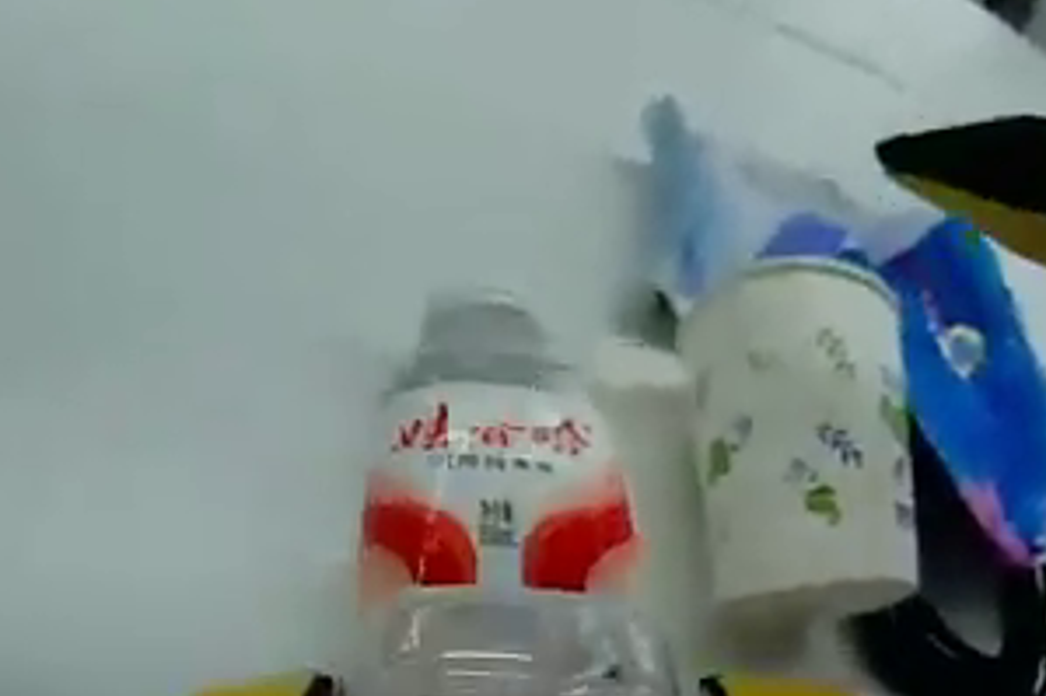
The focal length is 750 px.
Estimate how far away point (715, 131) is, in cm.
34.0
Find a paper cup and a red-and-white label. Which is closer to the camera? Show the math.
Paper cup: at (788, 351), depth: about 17.1 cm
Red-and-white label: at (495, 491), depth: about 9.2 cm
Compare the depths: 9.2 < 17.1
Closer: red-and-white label
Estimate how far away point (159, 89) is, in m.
0.25
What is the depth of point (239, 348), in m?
0.20
